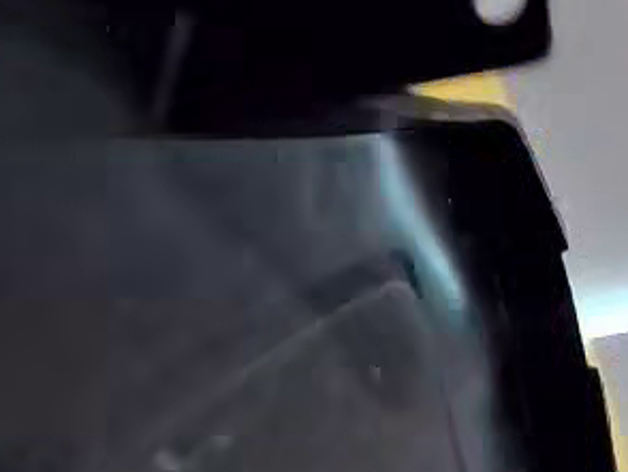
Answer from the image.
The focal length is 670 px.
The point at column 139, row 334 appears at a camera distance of 109 millimetres.
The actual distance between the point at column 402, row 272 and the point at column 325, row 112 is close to 50 millimetres.
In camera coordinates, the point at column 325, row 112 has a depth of 95 millimetres.
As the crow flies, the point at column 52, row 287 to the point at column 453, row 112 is 69 millimetres.
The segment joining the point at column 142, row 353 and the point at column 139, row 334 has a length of 3 millimetres.
